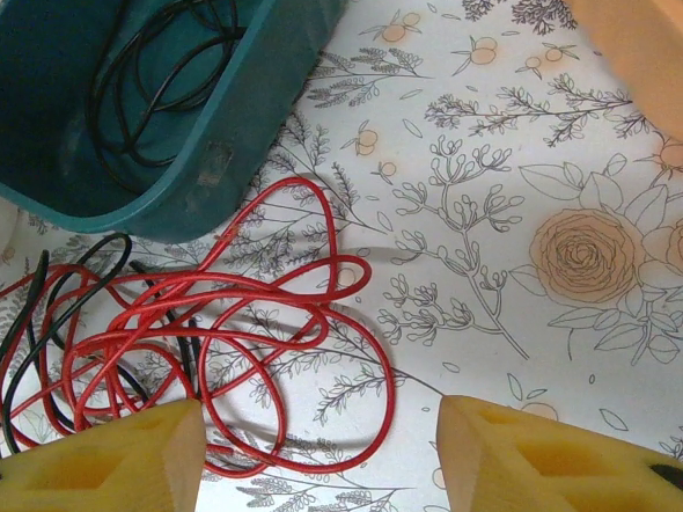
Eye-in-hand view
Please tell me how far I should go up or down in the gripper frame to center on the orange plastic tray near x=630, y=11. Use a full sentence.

The TCP, moving up or down in the gripper's frame to center on the orange plastic tray near x=630, y=11, needs to go 8.0 cm up.

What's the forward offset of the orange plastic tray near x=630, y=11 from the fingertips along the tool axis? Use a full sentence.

The forward distance from the fingertips along the approach axis to the orange plastic tray near x=630, y=11 is 9.5 cm.

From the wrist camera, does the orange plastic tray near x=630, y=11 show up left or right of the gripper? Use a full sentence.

The orange plastic tray near x=630, y=11 lies to the gripper's right.

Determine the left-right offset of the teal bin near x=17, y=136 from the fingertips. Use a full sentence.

The TCP must translate sideways to align with the teal bin near x=17, y=136, by 16.7 cm to the left.

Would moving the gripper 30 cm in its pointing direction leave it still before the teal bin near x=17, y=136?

No.

